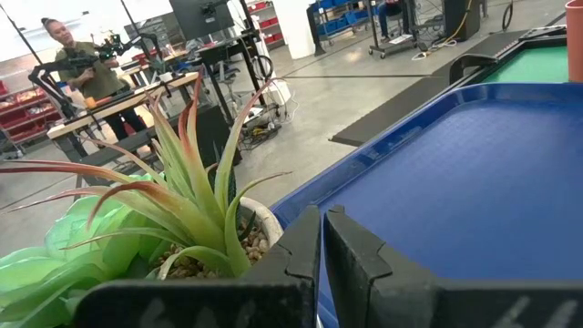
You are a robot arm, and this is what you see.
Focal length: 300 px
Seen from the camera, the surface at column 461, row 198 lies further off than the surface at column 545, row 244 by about 6.1 cm.
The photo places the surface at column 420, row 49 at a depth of 300.3 cm.
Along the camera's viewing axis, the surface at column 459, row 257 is 22.3 cm out.
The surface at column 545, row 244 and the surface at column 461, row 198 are 7.1 cm apart.
